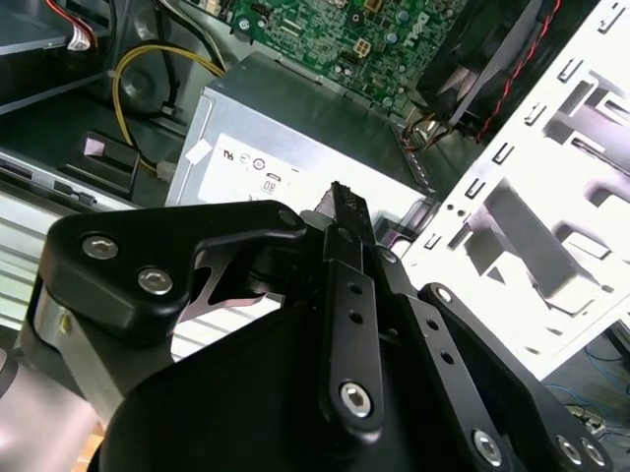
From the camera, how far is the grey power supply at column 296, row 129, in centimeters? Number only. 21
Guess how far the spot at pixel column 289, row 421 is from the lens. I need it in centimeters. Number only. 6
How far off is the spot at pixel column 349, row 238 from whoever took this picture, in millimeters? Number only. 125
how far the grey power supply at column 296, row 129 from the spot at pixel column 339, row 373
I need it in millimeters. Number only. 160
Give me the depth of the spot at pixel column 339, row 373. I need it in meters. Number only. 0.07
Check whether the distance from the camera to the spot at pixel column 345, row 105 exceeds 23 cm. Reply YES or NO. YES
